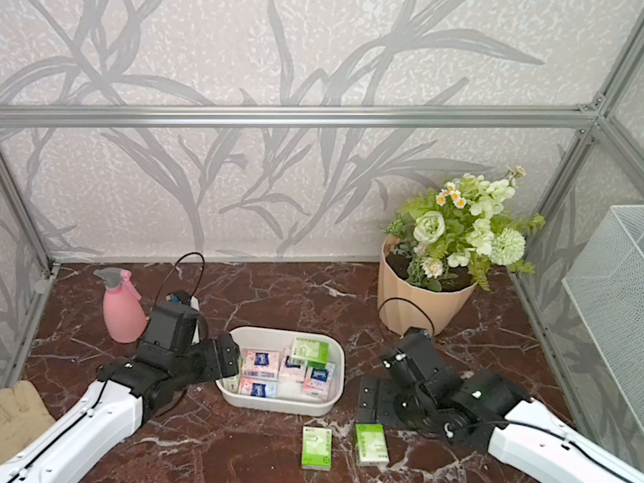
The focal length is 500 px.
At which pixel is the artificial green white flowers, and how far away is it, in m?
(443, 230), 0.897 m
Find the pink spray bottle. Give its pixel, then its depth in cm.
(125, 320), 104.7 cm
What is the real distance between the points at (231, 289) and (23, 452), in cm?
73.5
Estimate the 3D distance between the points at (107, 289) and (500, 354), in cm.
82.8
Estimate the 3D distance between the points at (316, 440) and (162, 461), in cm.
28.4
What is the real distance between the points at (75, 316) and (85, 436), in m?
0.664
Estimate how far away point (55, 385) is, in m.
1.015
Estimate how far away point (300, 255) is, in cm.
126.4
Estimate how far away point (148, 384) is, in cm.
59.1
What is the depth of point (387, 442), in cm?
90.6
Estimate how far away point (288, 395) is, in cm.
98.9
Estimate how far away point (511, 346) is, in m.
1.074
